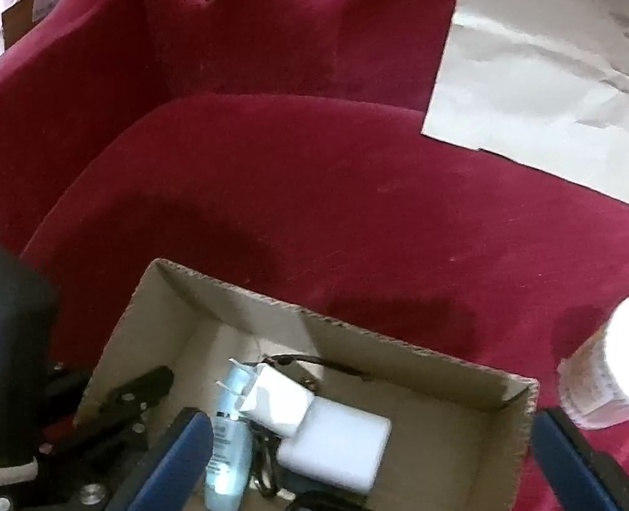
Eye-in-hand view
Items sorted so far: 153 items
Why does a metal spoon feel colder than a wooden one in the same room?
Metal conducts heat away from your hand faster than wood does.
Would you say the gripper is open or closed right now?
Open.
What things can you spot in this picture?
A red seat, an open cardboard box, white blocky objects, a light blue bottle or tube, black cables, a white-capped container, crumpled paper and gripper fingers.
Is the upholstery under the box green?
No, it's red.
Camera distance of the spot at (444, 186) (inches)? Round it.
It's 12 in away.
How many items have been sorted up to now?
So far, 153 items have been sorted.
